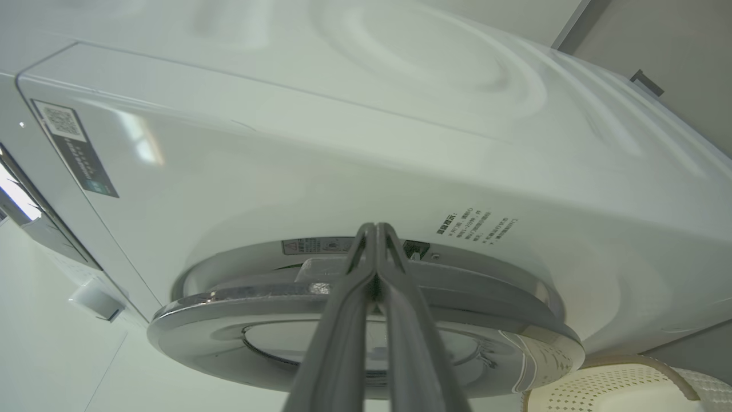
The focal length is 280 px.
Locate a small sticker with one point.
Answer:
(314,245)

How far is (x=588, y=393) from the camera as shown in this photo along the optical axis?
34.9 cm
